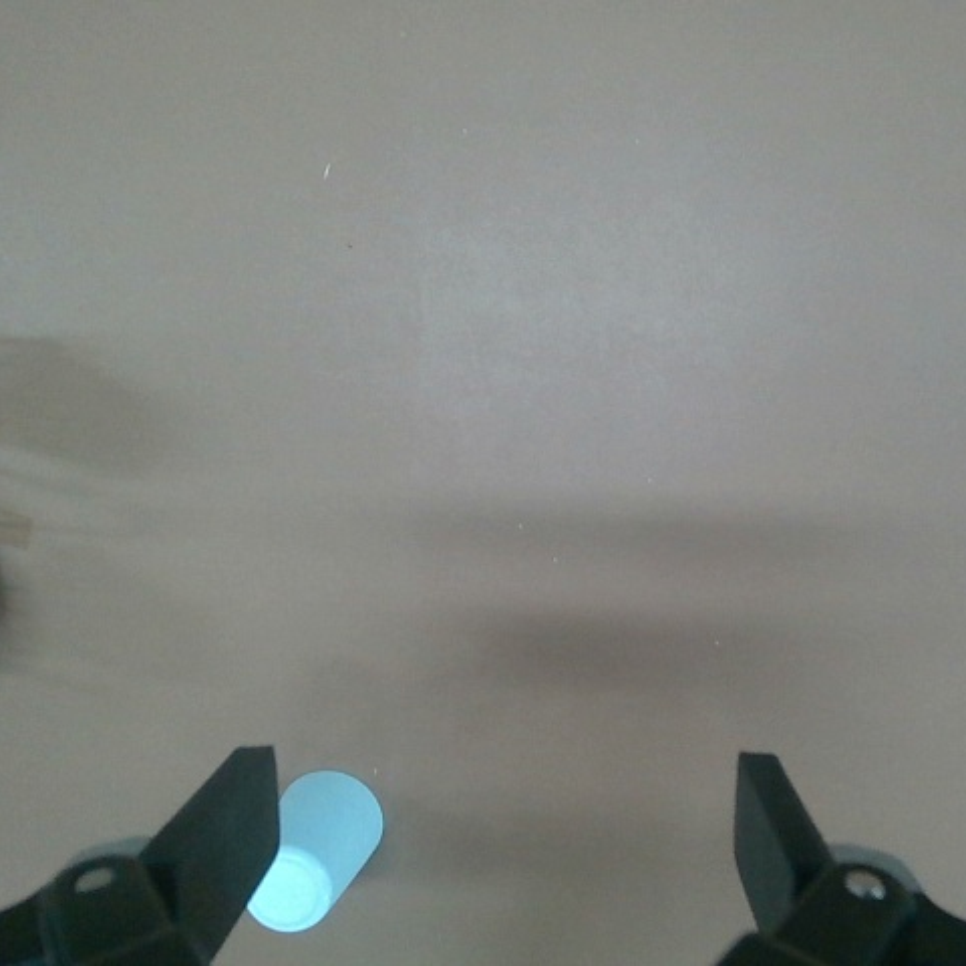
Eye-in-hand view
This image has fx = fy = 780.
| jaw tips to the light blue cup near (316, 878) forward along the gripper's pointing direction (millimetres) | 284 |
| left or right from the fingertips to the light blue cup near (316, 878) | left |
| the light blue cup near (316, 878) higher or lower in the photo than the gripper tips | lower |
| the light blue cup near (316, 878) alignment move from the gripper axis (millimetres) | left: 138 and down: 213 |
